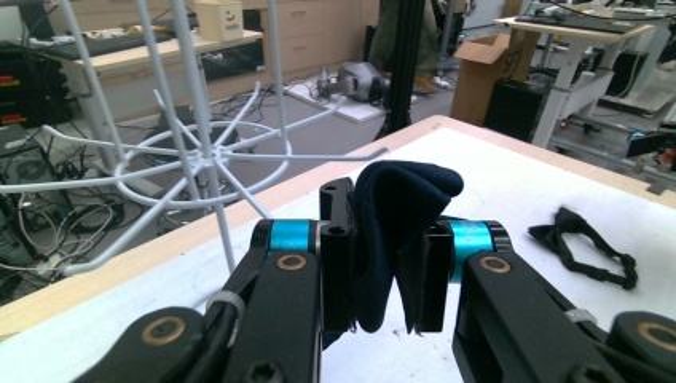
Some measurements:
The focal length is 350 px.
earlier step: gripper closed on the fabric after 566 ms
At what distance from the camera does the surface at (640, 58) appear? Give it in m. A rough figure will do. Just the number.
2.7
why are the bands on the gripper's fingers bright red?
they aren't red, the bands on the gripper are a shiny blue.
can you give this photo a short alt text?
a robot gripper holds a folded piece of dark fabric above a white table in a cluttered lab.
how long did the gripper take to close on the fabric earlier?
it took 566 ms to close on the fabric.
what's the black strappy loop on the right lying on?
the white tabletop
